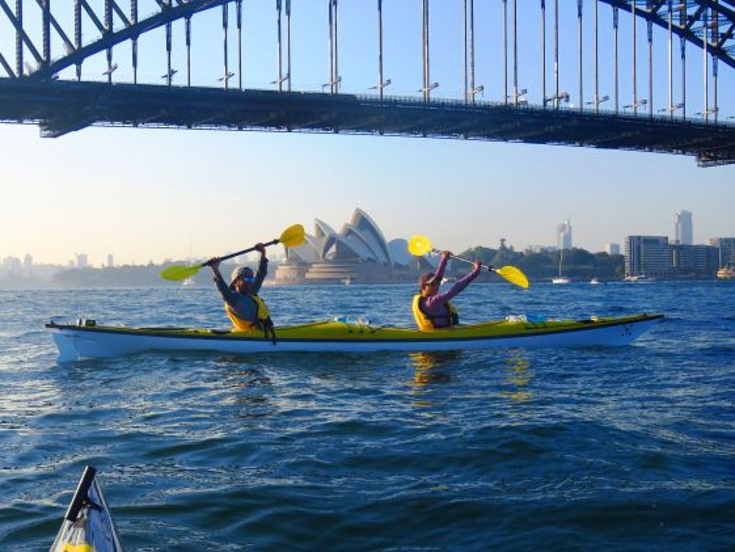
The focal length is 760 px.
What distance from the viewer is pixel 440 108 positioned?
40789 millimetres

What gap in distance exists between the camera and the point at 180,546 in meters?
3.87

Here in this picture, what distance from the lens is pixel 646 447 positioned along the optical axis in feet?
18.7

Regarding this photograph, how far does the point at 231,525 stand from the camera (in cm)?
417

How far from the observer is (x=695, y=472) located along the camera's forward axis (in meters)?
5.05

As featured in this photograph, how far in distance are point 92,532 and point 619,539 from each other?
8.52ft

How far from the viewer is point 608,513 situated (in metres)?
4.31

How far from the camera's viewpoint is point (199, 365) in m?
10.7

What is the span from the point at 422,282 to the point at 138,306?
87.5ft

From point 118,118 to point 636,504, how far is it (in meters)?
37.4

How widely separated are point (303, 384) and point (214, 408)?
5.50 ft

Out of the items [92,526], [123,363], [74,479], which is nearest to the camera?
[92,526]

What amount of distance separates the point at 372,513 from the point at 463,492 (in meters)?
0.69

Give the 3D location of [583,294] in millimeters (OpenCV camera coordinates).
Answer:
(12913, 1096, 45749)

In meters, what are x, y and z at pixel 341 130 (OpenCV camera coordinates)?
(-1.48, -8.22, 43.18)

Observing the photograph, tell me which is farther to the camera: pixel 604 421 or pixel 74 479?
pixel 604 421

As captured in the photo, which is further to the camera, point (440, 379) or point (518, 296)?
point (518, 296)

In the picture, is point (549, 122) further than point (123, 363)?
Yes

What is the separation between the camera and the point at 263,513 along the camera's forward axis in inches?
171

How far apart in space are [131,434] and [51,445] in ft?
2.08

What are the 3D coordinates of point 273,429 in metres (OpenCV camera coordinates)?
(-0.81, 1.32, 6.54)

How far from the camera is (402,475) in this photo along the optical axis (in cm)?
504

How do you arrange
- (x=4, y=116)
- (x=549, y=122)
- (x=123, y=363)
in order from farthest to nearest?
1. (x=549, y=122)
2. (x=4, y=116)
3. (x=123, y=363)
